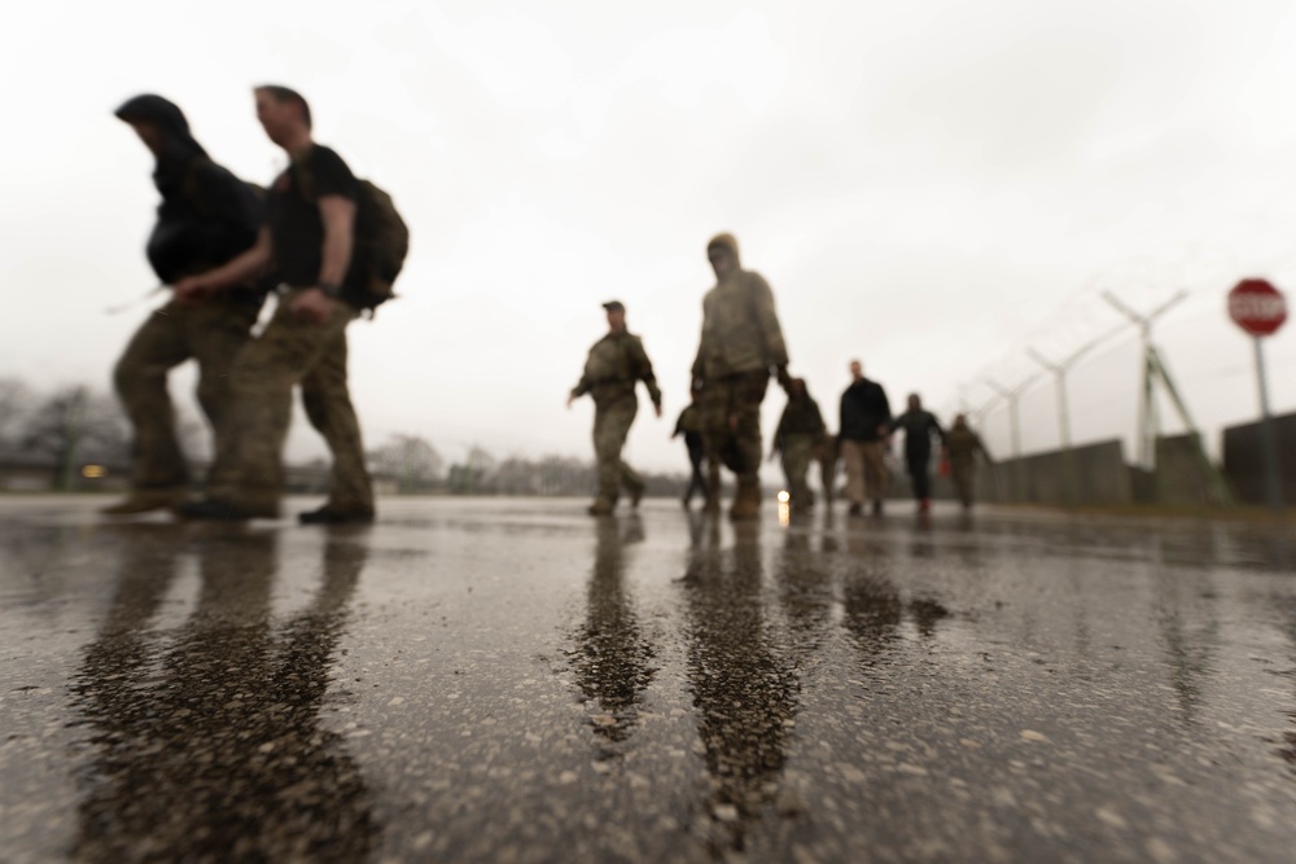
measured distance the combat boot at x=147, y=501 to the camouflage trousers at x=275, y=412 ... 0.91 metres
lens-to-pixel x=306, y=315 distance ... 3.02 metres
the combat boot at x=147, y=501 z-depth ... 3.35 metres
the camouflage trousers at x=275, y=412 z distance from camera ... 3.00 metres
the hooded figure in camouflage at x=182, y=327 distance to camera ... 3.26 metres
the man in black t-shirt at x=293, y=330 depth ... 3.06 metres
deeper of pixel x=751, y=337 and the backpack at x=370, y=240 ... pixel x=751, y=337
